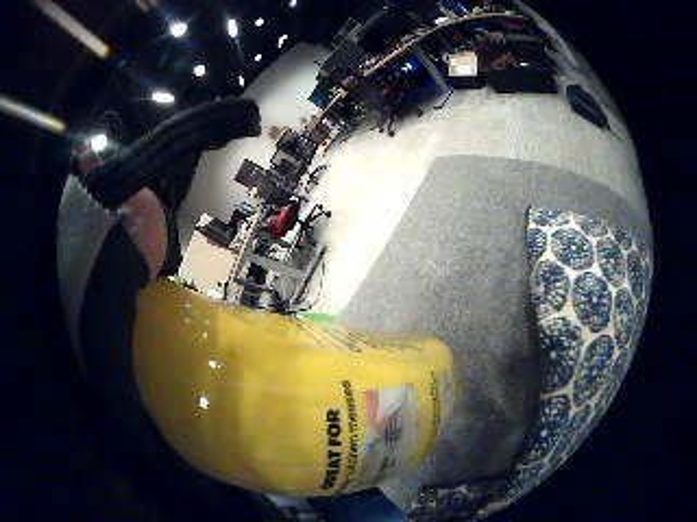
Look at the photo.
[INFO] the surface at <397, 207> depth (from camera): 1.14 metres
[INFO] farther target (the surface at <240, 196>, the surface at <351, 140>): the surface at <240, 196>
[INFO] range to the surface at <221, 244>: 1.34 metres
[INFO] depth difference (the surface at <323, 133> farther than the surface at <406, 188>): 2.52 metres
[INFO] the surface at <319, 153> range from camera: 3.92 metres
